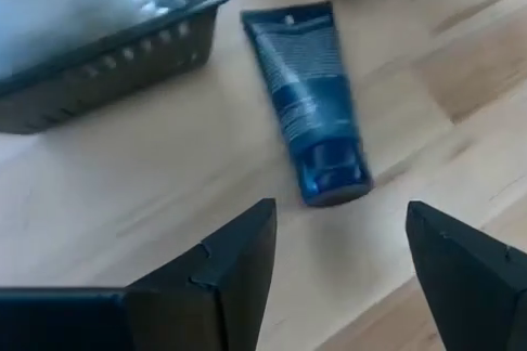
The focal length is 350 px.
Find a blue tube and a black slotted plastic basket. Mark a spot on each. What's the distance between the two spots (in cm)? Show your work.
Blue tube: at (293, 33), depth ≈ 16.6 cm
Black slotted plastic basket: at (21, 105), depth ≈ 11.8 cm
Offset across the image ≈ 9.9 cm
Depth offset = 16.6 − 11.8 = 4.8 cm
Distance = √(offset across the image² + depth offset²) = √(9.9² + 4.8²) = 11.0 cm
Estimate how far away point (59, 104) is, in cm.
13.2
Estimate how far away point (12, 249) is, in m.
0.139
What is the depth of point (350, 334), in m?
0.143
